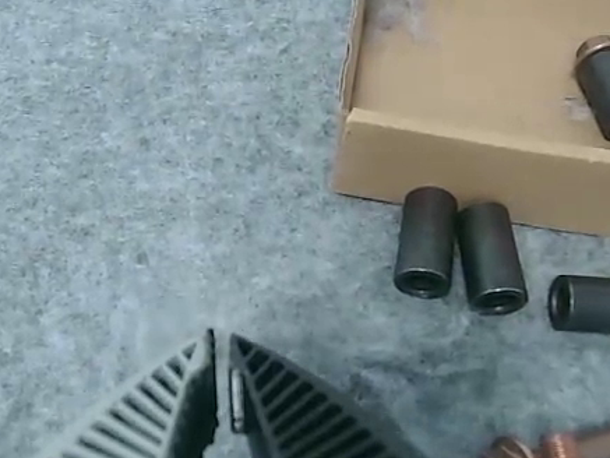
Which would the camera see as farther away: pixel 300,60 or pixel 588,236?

pixel 300,60

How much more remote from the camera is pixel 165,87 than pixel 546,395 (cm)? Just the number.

6

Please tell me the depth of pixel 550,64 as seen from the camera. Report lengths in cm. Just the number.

24

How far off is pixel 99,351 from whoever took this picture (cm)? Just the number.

18

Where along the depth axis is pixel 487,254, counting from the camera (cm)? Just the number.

19

